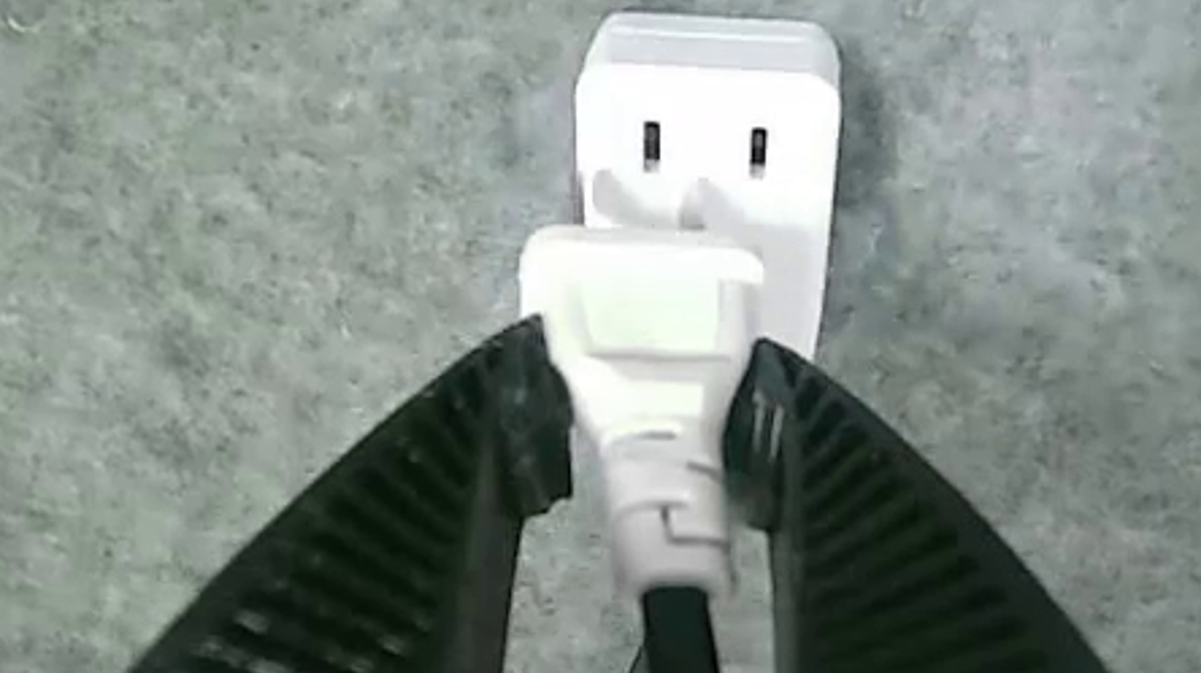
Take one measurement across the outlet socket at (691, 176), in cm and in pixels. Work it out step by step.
Physical size ≈ 3.0 cm
Endpoints: (578, 165), (834, 191)
Apparent size = √((834 − 578)² + (191 − 165)²) = 257 px
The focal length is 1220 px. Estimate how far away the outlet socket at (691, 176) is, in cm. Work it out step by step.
Distance from the camera = focal length × physical size ÷ apparent size = 1220 × 3.0 ÷ 257 = 14.2 cm
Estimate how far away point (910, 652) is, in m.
0.088
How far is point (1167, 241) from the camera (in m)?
0.165
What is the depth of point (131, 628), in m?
0.215
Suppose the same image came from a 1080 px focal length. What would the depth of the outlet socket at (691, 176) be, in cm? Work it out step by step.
Distance from the camera = focal length × physical size ÷ apparent size = 1080 × 3.0 ÷ 257 = 12.6 cm
